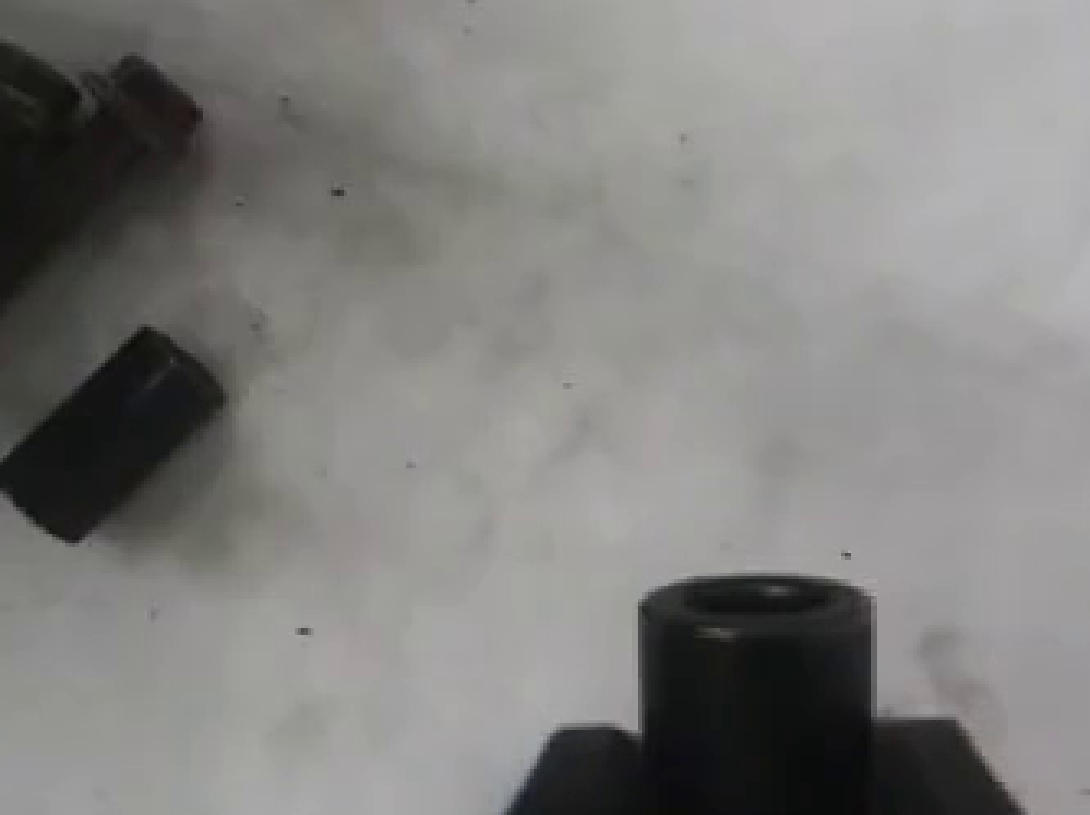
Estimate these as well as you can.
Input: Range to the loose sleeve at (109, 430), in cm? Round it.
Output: The loose sleeve at (109, 430) sits about 26 cm away.
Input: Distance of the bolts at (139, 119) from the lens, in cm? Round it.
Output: I'd estimate 26 cm.
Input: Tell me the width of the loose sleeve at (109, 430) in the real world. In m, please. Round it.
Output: My estimate is 0.02 m.
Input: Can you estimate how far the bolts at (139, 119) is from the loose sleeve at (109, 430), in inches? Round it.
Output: Around 2 in.
